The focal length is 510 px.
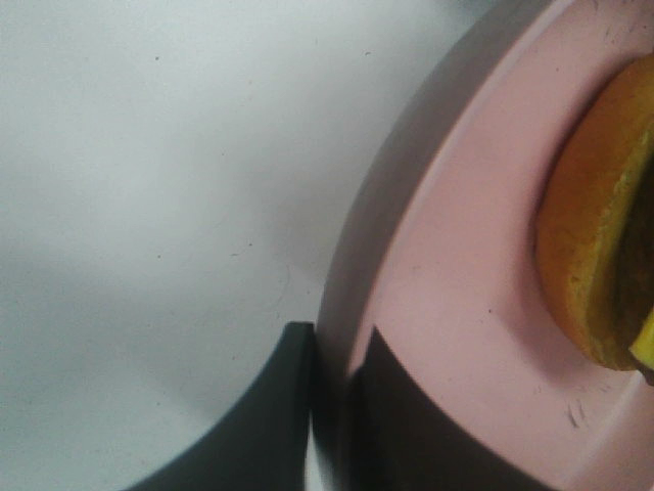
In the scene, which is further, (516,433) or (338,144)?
(338,144)

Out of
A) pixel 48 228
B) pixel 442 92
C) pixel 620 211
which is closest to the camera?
pixel 442 92

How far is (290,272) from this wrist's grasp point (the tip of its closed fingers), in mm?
117

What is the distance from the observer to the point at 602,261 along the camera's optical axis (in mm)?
136

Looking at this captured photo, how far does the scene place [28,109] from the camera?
0.16 metres

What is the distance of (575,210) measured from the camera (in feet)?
0.45

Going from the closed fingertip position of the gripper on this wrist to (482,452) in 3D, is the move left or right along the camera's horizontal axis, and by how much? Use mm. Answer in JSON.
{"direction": "right", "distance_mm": 20}

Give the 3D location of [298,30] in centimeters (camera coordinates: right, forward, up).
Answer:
(-1.1, 19.8, 7.5)

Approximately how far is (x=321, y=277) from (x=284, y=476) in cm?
18.3

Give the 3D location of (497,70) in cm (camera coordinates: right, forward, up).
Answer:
(2.7, 8.3, 2.5)

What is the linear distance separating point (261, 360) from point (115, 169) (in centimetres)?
11.4

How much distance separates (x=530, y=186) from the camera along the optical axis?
142 millimetres

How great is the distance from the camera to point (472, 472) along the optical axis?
0.06 m

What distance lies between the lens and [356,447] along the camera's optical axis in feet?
0.30

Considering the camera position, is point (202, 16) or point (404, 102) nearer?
point (202, 16)

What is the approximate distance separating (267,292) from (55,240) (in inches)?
3.51

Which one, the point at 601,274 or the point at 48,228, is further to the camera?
the point at 48,228

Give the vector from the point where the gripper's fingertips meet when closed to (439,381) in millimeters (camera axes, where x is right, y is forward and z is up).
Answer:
(30, 18, -11)

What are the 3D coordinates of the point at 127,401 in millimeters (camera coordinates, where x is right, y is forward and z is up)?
(-84, 217, -74)

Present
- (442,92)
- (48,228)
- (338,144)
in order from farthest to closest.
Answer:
(338,144)
(48,228)
(442,92)

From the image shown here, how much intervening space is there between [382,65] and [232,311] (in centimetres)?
12.6

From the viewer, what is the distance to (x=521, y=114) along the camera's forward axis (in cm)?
12.8

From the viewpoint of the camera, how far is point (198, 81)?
186mm

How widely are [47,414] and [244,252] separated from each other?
98 millimetres

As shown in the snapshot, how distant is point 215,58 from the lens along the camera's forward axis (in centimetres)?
18.6

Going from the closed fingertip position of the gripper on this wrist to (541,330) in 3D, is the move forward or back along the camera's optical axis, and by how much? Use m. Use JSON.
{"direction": "forward", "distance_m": 0.035}

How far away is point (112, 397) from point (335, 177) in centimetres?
13.2
